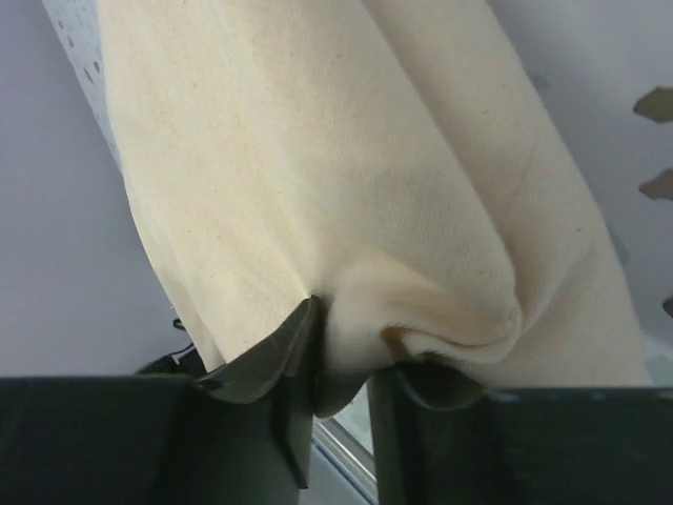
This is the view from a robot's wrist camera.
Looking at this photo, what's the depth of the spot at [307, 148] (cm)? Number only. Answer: 11
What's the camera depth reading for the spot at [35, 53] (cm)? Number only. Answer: 53
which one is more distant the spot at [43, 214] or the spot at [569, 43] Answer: spot at [43, 214]
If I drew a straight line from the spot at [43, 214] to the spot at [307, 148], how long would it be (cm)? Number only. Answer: 67
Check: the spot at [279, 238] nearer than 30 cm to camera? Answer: Yes.
